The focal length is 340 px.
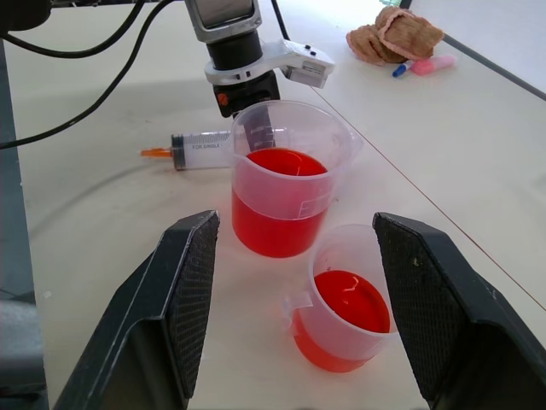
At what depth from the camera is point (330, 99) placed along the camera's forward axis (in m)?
0.50

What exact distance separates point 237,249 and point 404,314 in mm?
232

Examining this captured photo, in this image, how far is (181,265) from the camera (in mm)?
68

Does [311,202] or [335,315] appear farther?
[311,202]

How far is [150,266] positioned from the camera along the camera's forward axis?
0.223 feet

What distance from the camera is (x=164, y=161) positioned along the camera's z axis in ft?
1.20

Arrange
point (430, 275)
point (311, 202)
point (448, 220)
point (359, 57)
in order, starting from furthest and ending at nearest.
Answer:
point (359, 57), point (448, 220), point (311, 202), point (430, 275)

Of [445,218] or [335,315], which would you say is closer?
[335,315]

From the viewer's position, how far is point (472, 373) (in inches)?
2.39

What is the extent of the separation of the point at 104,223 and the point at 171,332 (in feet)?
0.92

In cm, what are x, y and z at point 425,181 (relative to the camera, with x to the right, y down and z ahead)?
(18.2, -2.8, 39.5)

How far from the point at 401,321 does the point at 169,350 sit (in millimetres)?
54

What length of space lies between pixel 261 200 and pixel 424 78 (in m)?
0.46

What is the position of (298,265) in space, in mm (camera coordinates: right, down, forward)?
(26, 53, 300)

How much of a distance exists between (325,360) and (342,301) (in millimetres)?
43

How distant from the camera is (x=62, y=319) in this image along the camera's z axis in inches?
9.80

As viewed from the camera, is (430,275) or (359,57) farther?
(359,57)

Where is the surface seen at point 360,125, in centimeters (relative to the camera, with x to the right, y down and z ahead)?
(12.3, -10.7, 45.6)

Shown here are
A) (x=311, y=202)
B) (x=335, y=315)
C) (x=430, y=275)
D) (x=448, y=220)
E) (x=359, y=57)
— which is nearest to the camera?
(x=430, y=275)

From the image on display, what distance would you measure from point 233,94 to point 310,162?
0.10 metres

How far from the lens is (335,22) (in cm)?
68.8

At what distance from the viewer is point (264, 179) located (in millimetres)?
241

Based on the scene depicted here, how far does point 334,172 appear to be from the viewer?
0.25 meters
